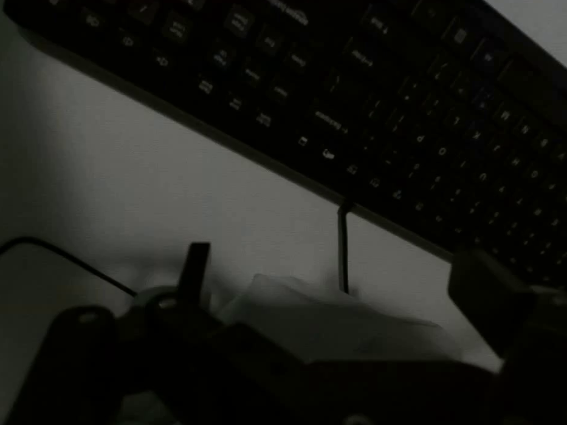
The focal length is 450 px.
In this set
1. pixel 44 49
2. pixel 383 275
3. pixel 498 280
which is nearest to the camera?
pixel 498 280

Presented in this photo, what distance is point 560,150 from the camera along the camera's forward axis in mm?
317

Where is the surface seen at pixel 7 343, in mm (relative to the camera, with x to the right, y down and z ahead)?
(-199, 95, 305)

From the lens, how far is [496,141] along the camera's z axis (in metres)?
0.30

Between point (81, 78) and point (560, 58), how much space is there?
29.5 centimetres

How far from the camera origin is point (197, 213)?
0.29 m

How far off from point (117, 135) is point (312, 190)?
131 millimetres

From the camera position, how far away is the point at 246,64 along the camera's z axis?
24.1 centimetres

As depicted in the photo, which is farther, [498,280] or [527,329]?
[498,280]

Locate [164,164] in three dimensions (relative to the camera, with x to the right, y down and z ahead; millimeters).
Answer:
(-75, -30, 275)

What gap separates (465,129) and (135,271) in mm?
235

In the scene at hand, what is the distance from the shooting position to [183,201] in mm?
288

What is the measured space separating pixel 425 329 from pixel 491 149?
0.14m

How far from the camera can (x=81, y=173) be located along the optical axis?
0.870ft

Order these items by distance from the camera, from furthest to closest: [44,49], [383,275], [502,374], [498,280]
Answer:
[383,275], [44,49], [498,280], [502,374]

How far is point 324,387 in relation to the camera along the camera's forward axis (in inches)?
3.06

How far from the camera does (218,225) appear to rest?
0.986ft

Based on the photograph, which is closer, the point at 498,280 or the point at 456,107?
the point at 498,280

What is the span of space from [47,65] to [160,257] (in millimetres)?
138

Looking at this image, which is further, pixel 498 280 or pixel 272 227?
pixel 272 227

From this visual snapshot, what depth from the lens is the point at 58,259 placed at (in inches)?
11.23

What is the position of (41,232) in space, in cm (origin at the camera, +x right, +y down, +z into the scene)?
(-15.6, 1.3, 27.5)

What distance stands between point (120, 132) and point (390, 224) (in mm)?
197
